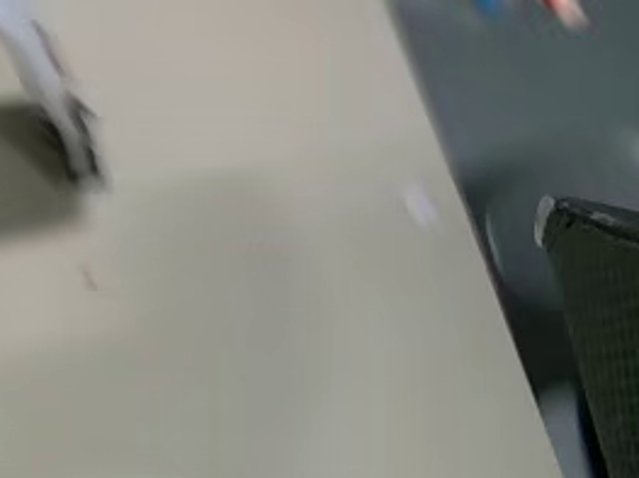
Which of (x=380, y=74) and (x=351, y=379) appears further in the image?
(x=380, y=74)

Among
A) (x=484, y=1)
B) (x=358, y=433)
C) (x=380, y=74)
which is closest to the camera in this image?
(x=358, y=433)

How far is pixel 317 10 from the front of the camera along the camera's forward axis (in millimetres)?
184

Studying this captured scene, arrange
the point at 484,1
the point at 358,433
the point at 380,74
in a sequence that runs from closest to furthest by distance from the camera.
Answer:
the point at 358,433 < the point at 380,74 < the point at 484,1

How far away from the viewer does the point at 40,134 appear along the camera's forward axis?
14.1cm

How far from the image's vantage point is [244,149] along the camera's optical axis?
0.509 feet

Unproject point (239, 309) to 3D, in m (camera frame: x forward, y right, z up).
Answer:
(0.137, -0.011, -0.010)

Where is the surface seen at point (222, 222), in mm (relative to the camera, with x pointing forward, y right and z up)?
(145, -15, 3)

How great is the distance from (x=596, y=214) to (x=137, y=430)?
0.196 ft

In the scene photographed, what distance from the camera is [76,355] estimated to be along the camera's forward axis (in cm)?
12.3

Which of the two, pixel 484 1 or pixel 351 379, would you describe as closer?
pixel 351 379

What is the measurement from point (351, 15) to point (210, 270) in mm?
71

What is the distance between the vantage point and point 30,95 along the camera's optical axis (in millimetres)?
143

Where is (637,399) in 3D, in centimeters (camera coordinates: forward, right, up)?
(9.1, 2.7, -1.4)

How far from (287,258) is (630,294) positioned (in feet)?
0.203

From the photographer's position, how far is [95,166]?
141mm

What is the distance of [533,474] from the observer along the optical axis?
140 mm

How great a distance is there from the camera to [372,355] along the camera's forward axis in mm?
141

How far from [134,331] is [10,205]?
26 millimetres

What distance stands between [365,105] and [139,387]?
0.234ft

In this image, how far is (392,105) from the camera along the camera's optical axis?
0.175m
